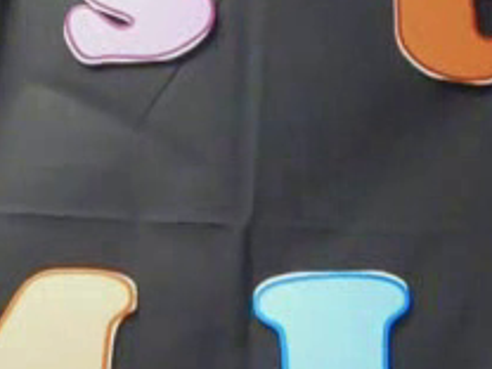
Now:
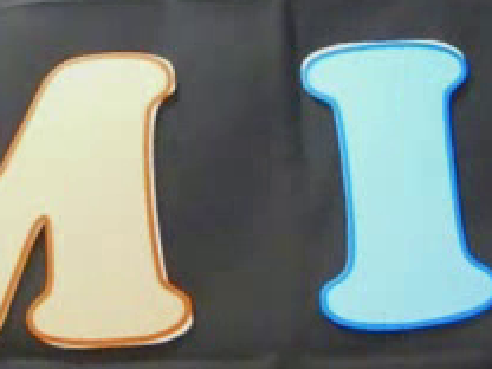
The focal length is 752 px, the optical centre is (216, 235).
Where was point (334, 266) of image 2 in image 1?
out of view
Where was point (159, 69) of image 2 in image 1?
[123, 287]
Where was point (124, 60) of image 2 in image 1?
[92, 276]
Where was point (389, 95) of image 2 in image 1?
[332, 325]
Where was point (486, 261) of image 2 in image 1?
out of view
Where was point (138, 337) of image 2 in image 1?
out of view
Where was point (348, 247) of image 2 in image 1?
out of view
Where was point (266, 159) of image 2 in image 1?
out of view
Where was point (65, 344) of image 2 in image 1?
out of view
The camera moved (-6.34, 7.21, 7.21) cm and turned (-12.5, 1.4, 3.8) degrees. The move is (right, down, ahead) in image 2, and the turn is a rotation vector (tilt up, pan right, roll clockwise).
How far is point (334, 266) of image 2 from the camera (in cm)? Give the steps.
In image 1: out of view, so can't triangulate
Depth ≈ 68.5 cm
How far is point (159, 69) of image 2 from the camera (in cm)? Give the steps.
In image 1: (123, 287)
Lens distortion: too large to triangulate
Depth ≈ 69.3 cm
